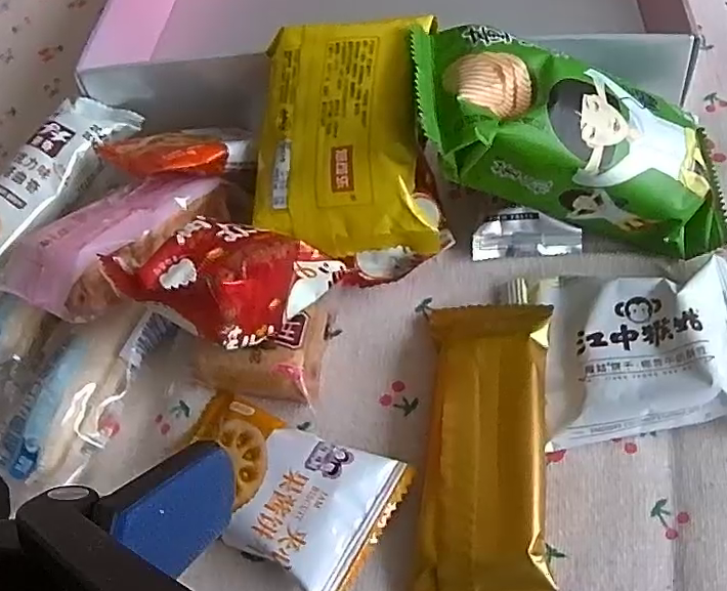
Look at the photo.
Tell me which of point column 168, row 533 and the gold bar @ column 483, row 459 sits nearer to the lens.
point column 168, row 533
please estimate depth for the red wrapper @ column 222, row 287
8.6 in
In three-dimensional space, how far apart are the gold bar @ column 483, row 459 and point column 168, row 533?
5.0 in
